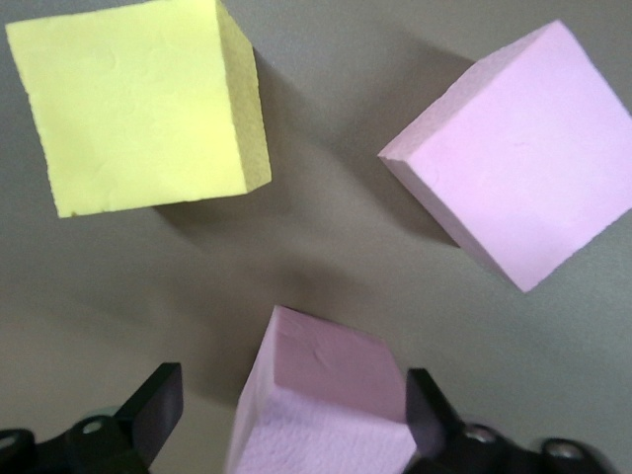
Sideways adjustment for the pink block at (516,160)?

7.3 cm to the right or so.

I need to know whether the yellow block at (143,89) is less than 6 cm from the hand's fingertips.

No

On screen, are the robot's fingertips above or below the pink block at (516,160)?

The robot's fingertips appear below the pink block at (516,160) in the camera image.

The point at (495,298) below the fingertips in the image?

No.

